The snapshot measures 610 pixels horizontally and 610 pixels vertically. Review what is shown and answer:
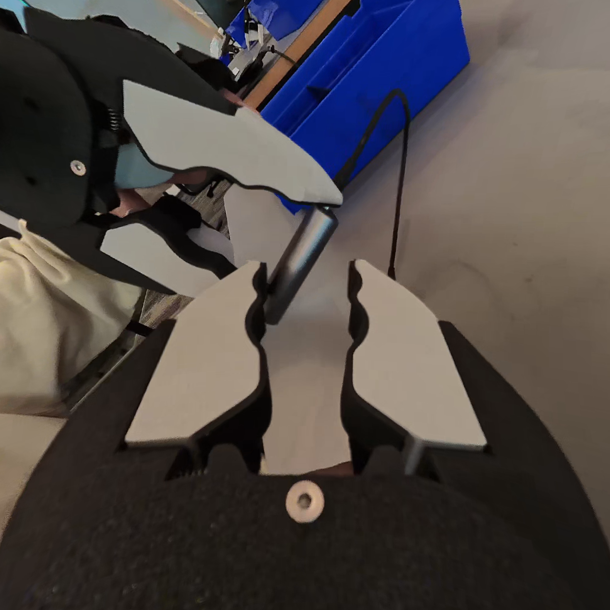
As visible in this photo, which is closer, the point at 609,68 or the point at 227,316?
the point at 227,316

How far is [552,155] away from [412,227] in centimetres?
11.6

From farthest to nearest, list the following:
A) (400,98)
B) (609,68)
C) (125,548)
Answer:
(400,98) > (609,68) > (125,548)

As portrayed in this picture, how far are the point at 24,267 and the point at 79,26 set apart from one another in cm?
34.9

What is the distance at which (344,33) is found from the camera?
45.9 centimetres

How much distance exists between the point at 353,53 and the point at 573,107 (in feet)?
1.20

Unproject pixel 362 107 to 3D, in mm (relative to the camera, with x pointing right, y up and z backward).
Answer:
(67, 231, -348)

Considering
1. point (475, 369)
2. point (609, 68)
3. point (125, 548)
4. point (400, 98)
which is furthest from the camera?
point (400, 98)

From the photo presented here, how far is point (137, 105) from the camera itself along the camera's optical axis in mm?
110

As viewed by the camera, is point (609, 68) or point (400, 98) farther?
point (400, 98)

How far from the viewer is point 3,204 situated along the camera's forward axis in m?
0.13

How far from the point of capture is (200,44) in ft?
12.82

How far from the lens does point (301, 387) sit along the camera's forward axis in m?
0.29

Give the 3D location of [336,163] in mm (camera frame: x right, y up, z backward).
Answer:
(39, 180, -382)

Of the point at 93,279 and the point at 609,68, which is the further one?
the point at 93,279

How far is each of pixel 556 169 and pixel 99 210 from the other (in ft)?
0.98

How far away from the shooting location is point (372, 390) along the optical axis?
73 millimetres

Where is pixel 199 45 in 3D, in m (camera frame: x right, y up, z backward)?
(-1.399, 3.436, -3.921)

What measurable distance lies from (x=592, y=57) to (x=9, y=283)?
0.60m

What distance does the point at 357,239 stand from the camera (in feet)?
1.12

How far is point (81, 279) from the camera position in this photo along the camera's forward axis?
36.0 centimetres

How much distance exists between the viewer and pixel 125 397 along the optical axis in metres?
0.07

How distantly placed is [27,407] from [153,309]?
3.08m
